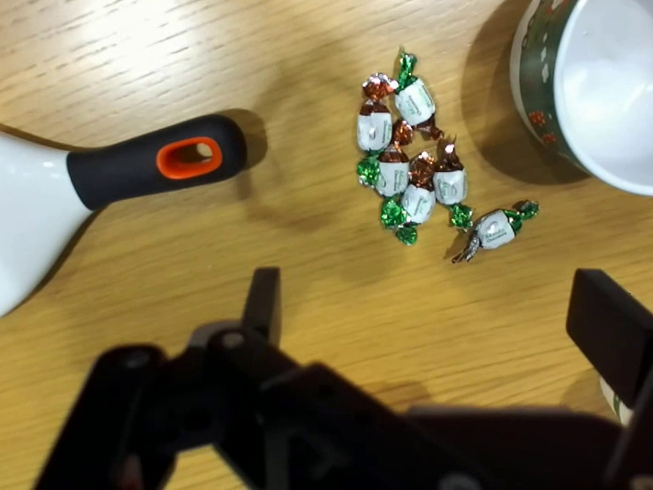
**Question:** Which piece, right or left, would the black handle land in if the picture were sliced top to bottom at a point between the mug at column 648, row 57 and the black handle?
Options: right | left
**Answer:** left

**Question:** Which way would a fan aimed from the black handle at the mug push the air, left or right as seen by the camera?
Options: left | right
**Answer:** right

